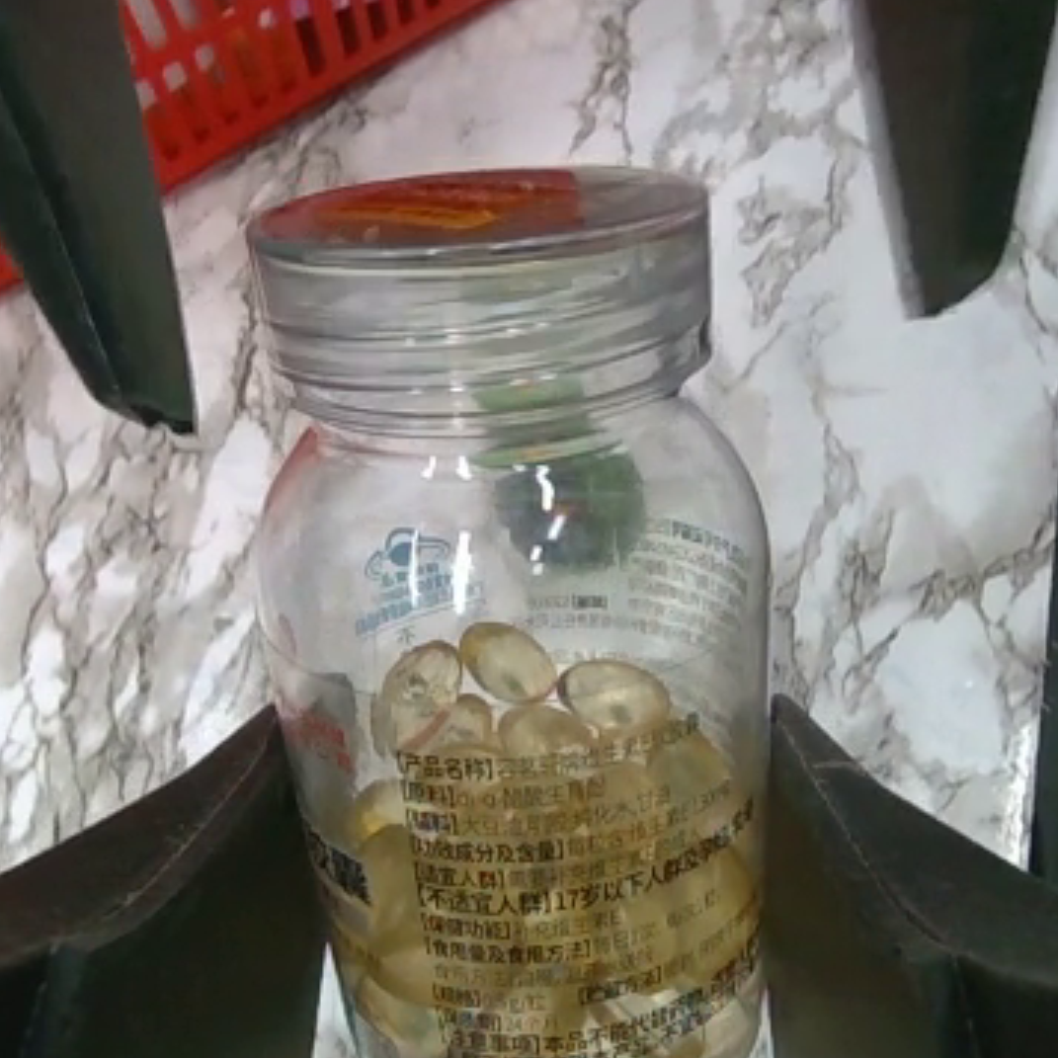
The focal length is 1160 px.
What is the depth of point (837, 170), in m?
0.47
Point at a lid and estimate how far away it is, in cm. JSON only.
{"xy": [431, 303], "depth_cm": 8.4}
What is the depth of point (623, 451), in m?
0.10
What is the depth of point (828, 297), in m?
0.45
